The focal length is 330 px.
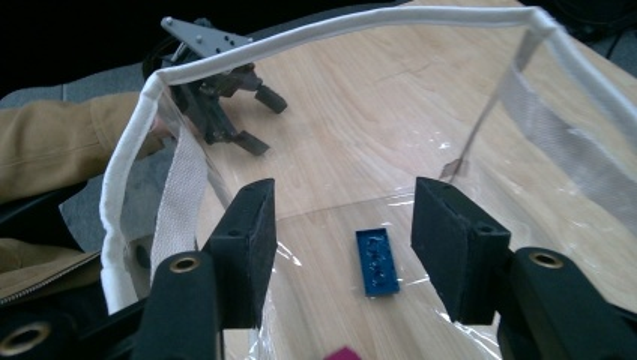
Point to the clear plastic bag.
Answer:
[526, 150]

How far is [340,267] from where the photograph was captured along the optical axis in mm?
324

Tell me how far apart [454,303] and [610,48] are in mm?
1874

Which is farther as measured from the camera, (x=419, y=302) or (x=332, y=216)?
(x=332, y=216)

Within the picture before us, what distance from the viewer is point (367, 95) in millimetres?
451

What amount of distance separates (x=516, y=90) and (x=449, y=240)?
0.563ft

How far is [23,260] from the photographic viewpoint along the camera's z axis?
370mm

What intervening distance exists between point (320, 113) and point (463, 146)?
0.605 feet

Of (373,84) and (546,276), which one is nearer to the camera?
(546,276)

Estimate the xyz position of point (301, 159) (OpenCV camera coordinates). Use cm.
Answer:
(-2.0, -2.5, 39.9)

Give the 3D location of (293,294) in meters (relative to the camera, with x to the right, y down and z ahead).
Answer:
(-0.023, 0.110, 0.313)

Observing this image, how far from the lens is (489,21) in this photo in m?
0.183

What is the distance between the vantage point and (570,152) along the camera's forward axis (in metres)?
0.193

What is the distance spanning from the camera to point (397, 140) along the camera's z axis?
0.405m

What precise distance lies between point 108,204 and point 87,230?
1.176m

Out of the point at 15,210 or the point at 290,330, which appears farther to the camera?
the point at 15,210

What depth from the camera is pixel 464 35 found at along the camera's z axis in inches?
20.01

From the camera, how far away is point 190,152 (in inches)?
8.13
